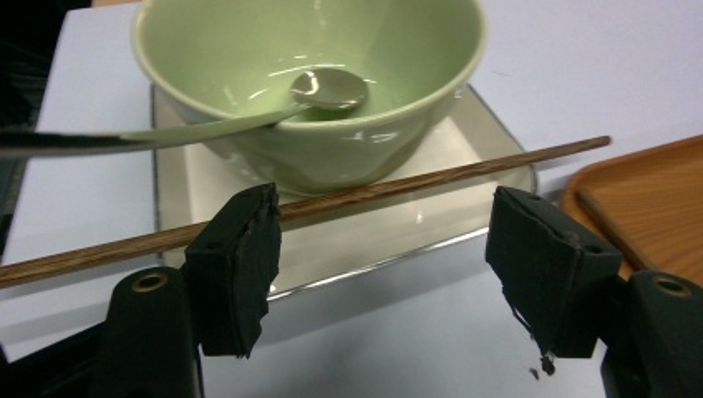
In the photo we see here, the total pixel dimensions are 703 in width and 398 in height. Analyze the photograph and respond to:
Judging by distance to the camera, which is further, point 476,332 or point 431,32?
point 431,32

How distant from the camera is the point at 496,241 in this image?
93 mm

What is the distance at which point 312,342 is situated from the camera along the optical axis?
0.124m

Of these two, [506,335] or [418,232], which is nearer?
[506,335]

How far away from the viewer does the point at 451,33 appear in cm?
14.0

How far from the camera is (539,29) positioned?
243mm

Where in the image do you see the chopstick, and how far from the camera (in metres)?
(415, 179), 0.138 metres

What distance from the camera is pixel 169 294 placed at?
61 mm

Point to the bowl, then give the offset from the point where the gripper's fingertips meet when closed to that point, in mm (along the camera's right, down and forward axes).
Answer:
(249,42), offset (-58, -80, 56)

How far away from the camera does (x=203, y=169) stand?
16.6cm

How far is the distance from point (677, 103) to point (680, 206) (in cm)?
8.3

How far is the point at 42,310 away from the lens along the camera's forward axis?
0.128 metres

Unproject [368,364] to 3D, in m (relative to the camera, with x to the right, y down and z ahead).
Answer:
(0.006, 0.055, 0.120)

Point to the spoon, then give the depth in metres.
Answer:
(327, 88), 0.179 metres

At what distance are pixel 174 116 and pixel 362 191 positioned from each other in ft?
0.360

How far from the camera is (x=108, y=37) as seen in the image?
0.229 meters

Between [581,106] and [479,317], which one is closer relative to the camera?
[479,317]

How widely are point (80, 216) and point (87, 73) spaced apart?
104 mm

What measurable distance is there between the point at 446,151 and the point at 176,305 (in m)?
0.145

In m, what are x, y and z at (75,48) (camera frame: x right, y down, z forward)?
(-0.170, -0.093, 0.220)
